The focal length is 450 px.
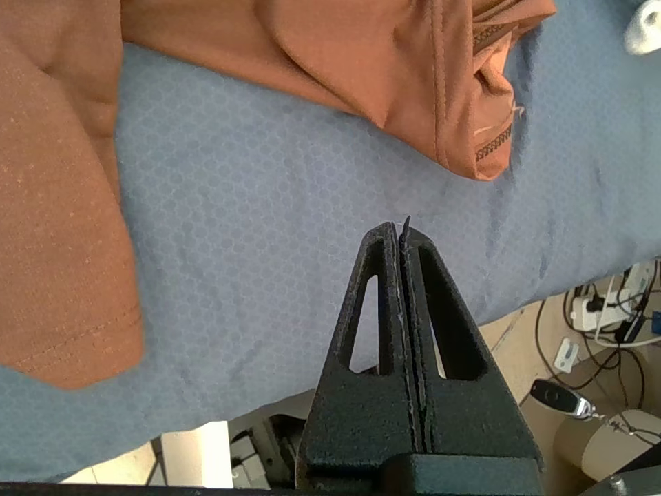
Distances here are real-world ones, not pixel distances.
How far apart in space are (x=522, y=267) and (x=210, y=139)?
0.842 ft

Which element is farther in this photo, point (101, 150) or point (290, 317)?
point (290, 317)

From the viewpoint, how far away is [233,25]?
23.3cm

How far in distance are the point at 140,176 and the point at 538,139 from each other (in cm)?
27.8

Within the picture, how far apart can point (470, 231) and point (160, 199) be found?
0.208 meters

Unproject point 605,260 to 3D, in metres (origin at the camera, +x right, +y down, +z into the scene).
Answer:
(0.259, 0.012, 0.408)

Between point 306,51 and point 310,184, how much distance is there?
0.073m

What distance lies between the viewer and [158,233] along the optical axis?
0.790 ft

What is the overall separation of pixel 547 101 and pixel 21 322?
0.356m

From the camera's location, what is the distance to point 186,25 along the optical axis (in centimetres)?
22.5

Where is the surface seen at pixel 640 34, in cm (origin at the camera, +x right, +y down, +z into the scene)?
(26.5, -18.3, 36.9)

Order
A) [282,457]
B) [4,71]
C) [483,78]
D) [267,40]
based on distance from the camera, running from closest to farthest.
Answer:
[4,71], [267,40], [483,78], [282,457]

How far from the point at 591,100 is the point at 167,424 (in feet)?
1.302

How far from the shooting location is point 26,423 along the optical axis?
0.763ft

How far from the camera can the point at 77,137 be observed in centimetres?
19.5

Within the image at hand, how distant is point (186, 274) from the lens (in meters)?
0.250

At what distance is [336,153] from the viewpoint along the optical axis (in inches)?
10.85

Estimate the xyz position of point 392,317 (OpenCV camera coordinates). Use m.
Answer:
(0.013, 0.014, 0.092)

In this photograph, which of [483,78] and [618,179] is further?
[618,179]

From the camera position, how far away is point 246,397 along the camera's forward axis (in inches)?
11.50

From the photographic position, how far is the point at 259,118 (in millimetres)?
256

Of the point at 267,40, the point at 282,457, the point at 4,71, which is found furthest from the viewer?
the point at 282,457

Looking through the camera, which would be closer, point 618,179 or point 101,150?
point 101,150
